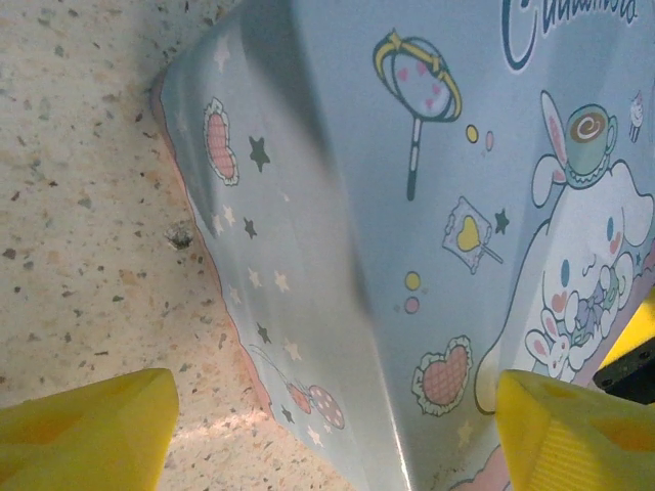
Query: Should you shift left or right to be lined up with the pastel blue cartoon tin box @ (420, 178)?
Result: Right.
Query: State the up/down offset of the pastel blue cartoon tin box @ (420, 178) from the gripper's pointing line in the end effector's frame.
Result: Up by 53 millimetres.
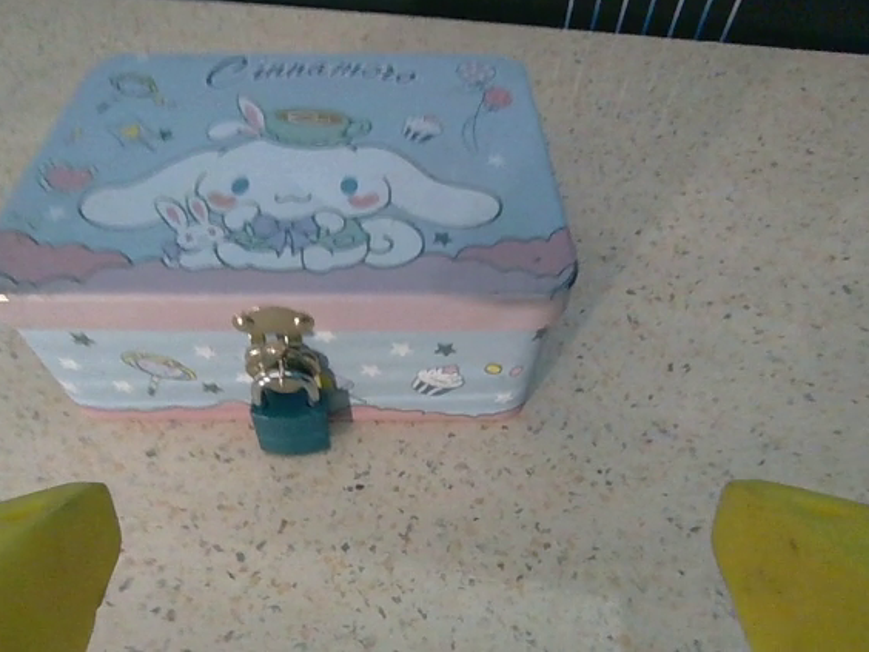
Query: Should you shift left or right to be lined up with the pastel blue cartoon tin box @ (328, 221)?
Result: Left.
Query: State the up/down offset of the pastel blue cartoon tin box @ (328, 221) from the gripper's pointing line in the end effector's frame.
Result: Up by 10 millimetres.
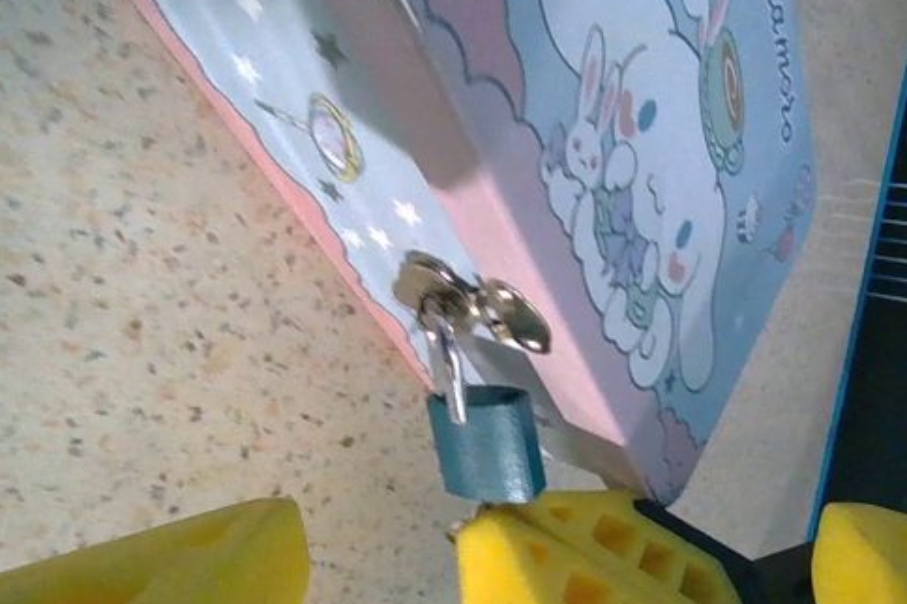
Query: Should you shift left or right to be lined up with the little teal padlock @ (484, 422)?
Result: Left.
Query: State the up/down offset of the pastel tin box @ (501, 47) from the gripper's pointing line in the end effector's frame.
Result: Up by 52 millimetres.
